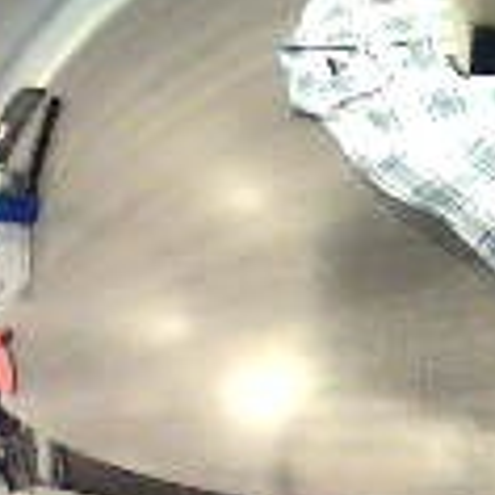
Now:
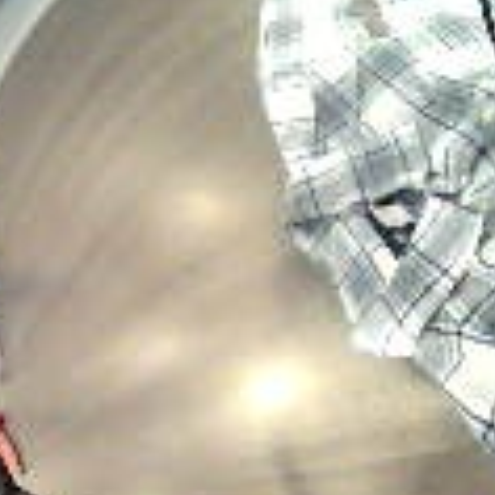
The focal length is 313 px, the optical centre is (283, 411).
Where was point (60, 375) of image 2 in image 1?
[83, 301]
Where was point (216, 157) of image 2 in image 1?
[286, 139]
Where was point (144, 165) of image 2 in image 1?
[222, 132]
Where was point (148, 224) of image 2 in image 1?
[211, 180]
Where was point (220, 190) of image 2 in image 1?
[282, 167]
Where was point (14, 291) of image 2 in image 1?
[60, 216]
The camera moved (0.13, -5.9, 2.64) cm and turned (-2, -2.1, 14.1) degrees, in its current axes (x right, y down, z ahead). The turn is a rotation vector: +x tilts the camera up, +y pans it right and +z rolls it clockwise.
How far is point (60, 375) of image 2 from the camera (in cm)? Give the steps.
Match in image 1: (83, 301)
Lens distortion: too large to triangulate
Estimated depth: about 44.7 cm
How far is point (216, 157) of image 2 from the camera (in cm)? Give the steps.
Match in image 1: (286, 139)
Lens distortion: too large to triangulate
Estimated depth: about 21.9 cm
